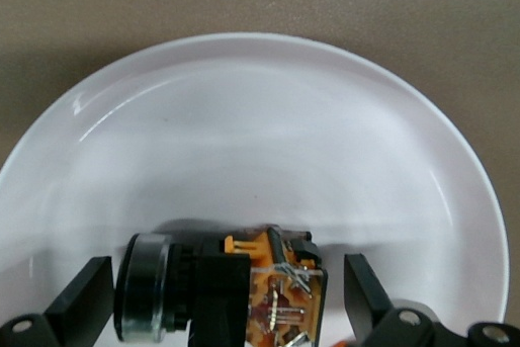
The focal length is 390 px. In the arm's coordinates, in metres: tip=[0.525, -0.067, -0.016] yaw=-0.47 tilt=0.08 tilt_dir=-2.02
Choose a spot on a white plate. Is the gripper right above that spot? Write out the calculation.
White plate: at (219, 131)
Where the gripper would land: (228, 262)
Gap right in the image ≈ -0.001 m
Gap up in the image ≈ 0.060 m
Image right, in the arm's axes = (cos(yaw), sin(yaw)) = (cos(-0.47), sin(-0.47)) = (0.892, -0.453)
Image up, in the arm's axes = (-sin(yaw), cos(yaw)) = (0.453, 0.892)
Move = gap right × image right + gap up × image up = -0.001 × (0.892, -0.453) + 0.060 × (0.453, 0.892) = (0.026, 0.054) m
Goal = tip + move = (0.525, -0.067) + (0.026, 0.054) = (0.551, -0.013) m
Length of the move = √(0.026² + 0.054²) = 0.060 m
Lined up (within 0.02 m)? 0.060 ≥ 0.02, so no
